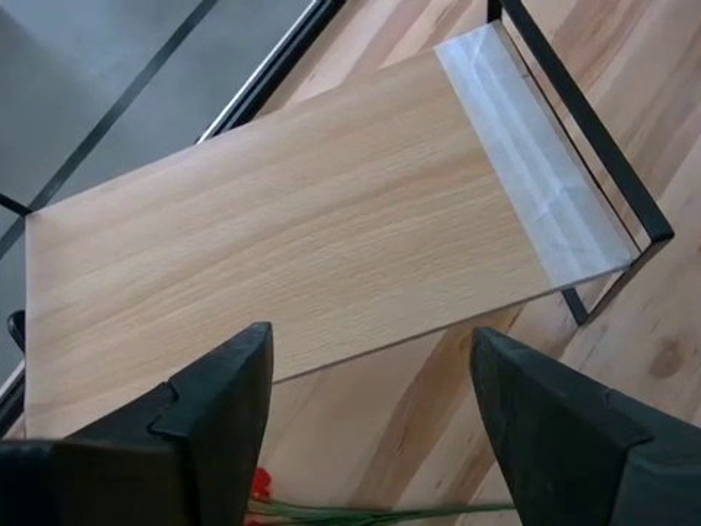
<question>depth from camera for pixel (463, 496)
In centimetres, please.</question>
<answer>37.3 centimetres.</answer>
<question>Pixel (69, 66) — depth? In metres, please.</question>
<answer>1.938 metres.</answer>
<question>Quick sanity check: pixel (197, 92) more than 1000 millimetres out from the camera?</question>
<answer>Yes.</answer>
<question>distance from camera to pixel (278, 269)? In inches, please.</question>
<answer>12.1 inches.</answer>
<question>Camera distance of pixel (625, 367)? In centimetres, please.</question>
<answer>37.8 centimetres.</answer>
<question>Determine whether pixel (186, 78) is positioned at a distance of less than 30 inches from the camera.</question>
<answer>No.</answer>
